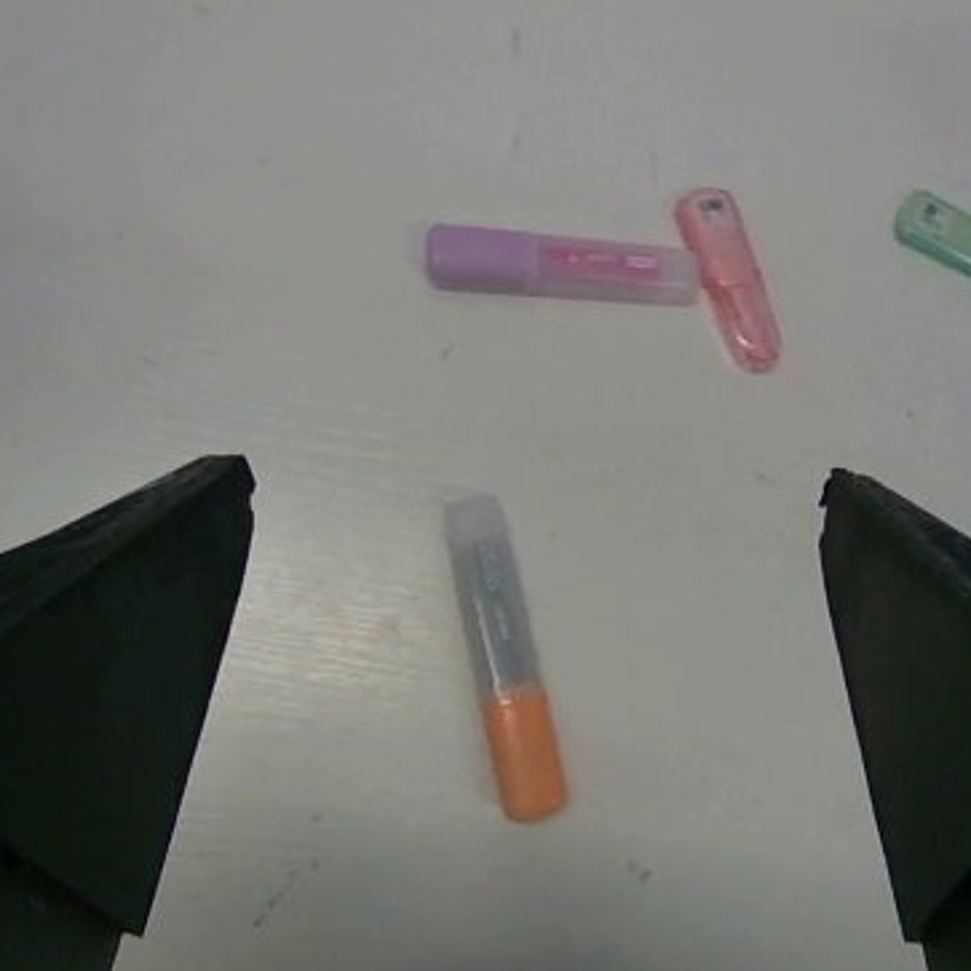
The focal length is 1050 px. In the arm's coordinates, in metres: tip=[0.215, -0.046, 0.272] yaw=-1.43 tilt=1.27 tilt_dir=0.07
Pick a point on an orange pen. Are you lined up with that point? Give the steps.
Orange pen: at (509, 662)
Spot straight below the gripper: (411, 670)
Offset right in the image ≈ 0.035 m
Offset up in the image ≈ 0.003 m
Image right, in the arm's axes = (cos(yaw), sin(yaw)) = (cos(-1.43), sin(-1.43)) = (0.140, -0.990)
Image up, in the arm's axes = (-sin(yaw), cos(yaw)) = (0.990, 0.140)
Move = offset right × image right + offset up × image up = 0.035 × (0.140, -0.990) + 0.003 × (0.990, 0.140) = (0.008, -0.034) m
Target = tip + move = (0.215, -0.046) + (0.008, -0.034) = (0.223, -0.080) m
Length of the move = √(0.008² + (-0.034)²) = 0.035 m
Lined up (within 0.02 m)? 0.035 ≥ 0.02, so no
